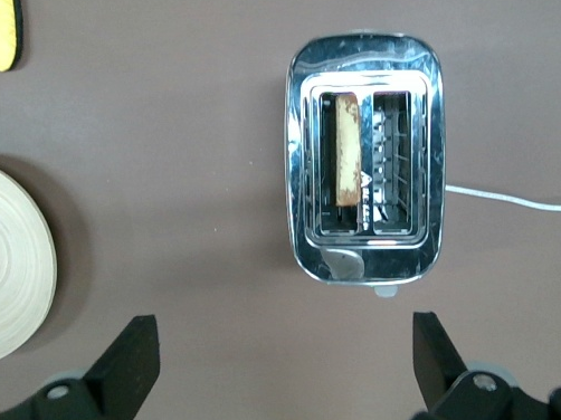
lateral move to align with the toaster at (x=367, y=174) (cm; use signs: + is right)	6
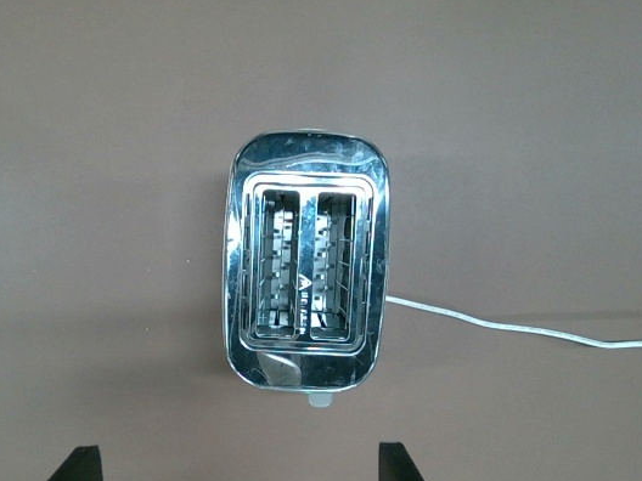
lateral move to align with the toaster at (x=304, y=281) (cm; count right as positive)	4
